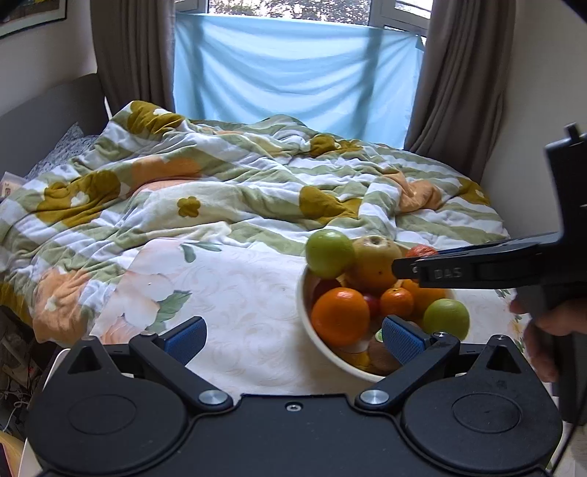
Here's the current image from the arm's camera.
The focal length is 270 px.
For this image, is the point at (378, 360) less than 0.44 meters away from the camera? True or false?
true
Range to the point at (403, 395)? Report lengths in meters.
around 0.062 meters
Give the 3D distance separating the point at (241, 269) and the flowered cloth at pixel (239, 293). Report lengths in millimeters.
around 38 millimeters
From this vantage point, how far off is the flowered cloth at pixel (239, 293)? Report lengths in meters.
around 0.311 meters
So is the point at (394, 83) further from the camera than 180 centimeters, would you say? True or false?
false
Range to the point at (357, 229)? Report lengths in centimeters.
around 59.5 centimeters
